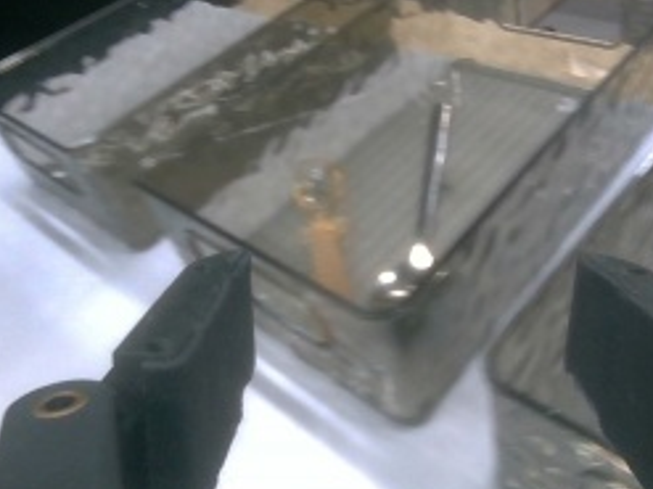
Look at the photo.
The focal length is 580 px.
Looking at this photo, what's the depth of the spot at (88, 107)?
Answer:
17.4 in
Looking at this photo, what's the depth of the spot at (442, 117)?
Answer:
14.6 in
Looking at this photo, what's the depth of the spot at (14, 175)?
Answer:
17.4 in
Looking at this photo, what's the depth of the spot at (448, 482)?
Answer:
8.3 in
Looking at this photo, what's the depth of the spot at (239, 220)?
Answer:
12.7 in
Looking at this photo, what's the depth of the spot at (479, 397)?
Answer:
9.1 in
